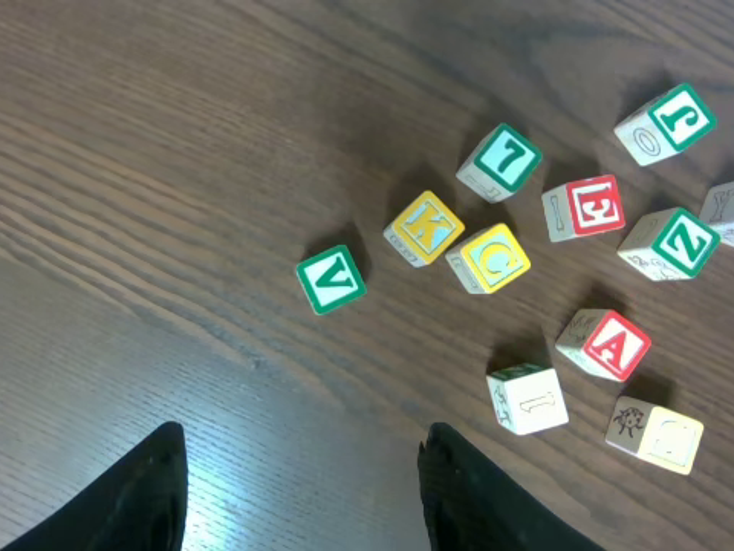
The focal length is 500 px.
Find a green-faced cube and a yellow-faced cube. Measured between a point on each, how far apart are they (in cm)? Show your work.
Green-faced cube: pixel (669, 245), depth: about 27.1 cm
Yellow-faced cube: pixel (424, 230), depth: about 27.1 cm
Gap in the image plane: about 13.6 cm
Depth gap = 27.1 - 27.1 = 0.0 cm
Distance = sqrt(gap in the image plane^2 + depth gap^2) = sqrt(13.6^2 + 0.0^2) = 13.6 cm
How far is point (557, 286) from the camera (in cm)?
30.0
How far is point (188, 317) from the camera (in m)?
0.298
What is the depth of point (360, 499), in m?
0.293
